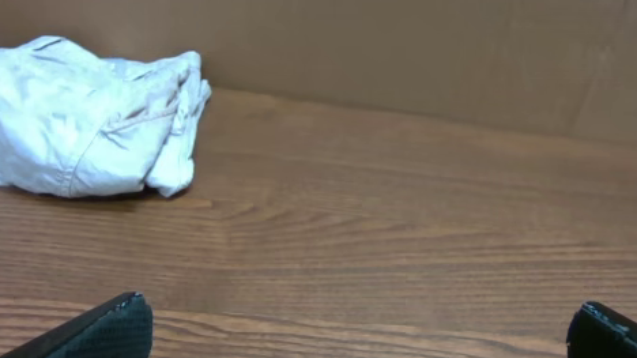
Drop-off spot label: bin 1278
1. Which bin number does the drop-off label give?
1278
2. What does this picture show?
A folded piece of pale blue fabric lies on a brown wood-grain surface, with dark gripper fingers at the lower corners.
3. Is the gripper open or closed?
Open
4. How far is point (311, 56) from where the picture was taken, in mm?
591mm
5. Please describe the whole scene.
A brown wood-grain surface fills most of the view, with a plain brown upright panel behind it. A bundle of pale, light blue fabric sits at the left near the back, and the rest of the surface is empty. Dark gripper fingertips poke in at the bottom left and bottom right.
